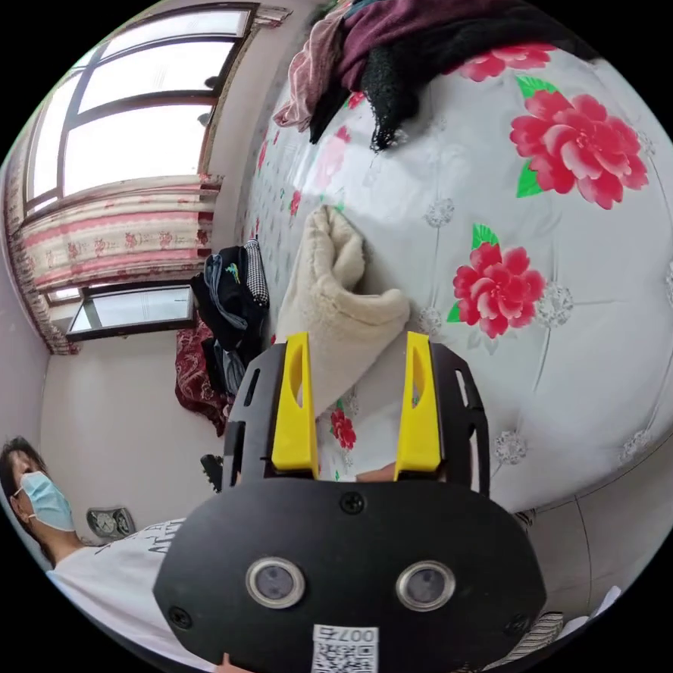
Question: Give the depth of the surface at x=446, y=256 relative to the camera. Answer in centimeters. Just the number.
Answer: 19.2

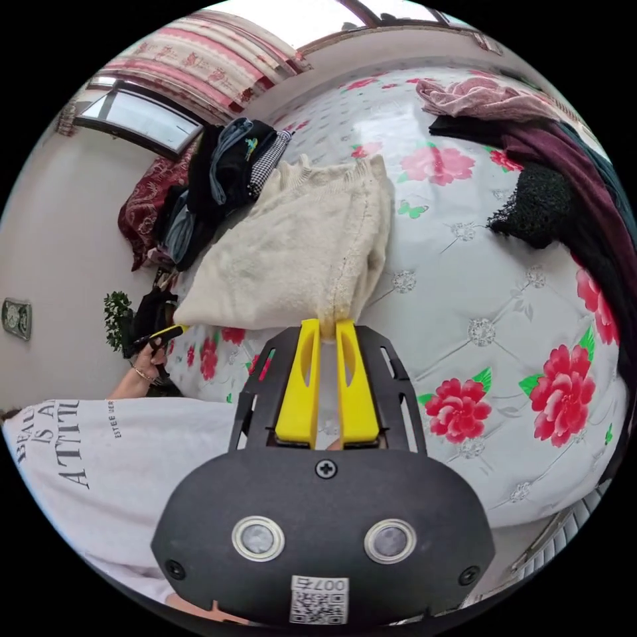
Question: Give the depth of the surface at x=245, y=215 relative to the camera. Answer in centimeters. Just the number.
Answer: 59.2

